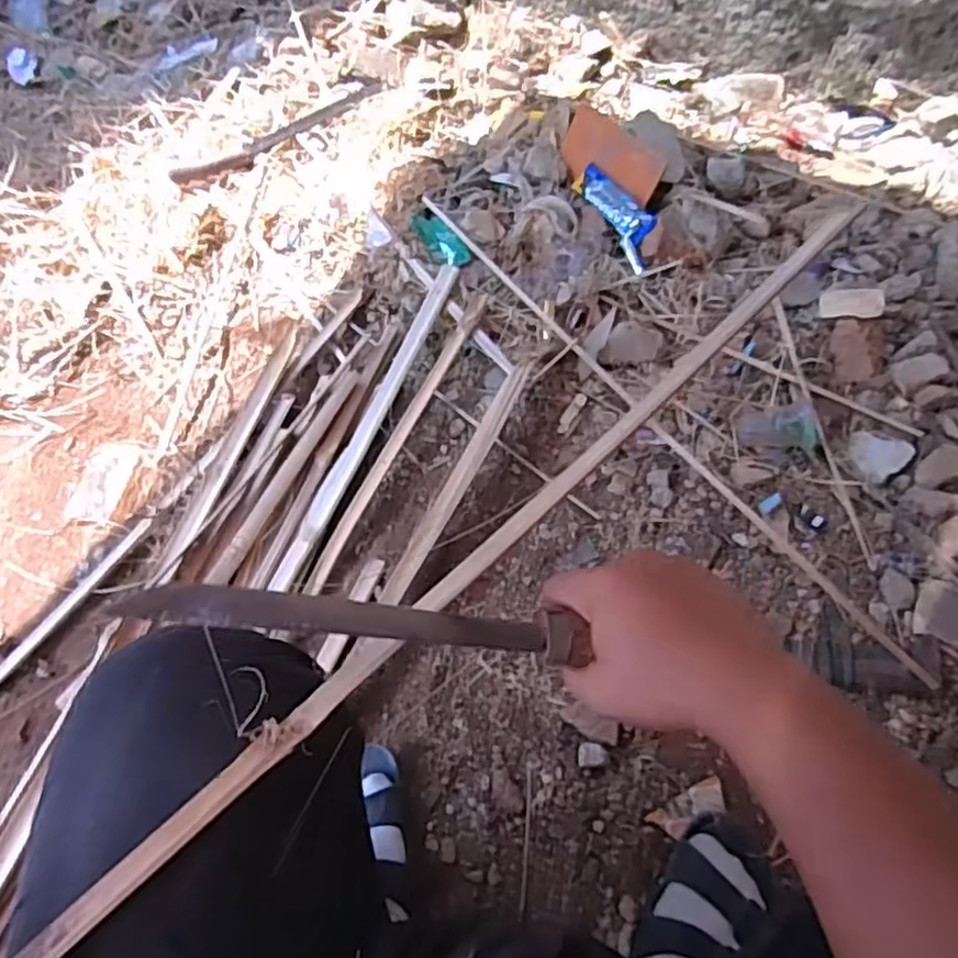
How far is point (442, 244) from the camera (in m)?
1.083
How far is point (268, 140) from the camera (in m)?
1.205
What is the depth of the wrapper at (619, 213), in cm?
106.0
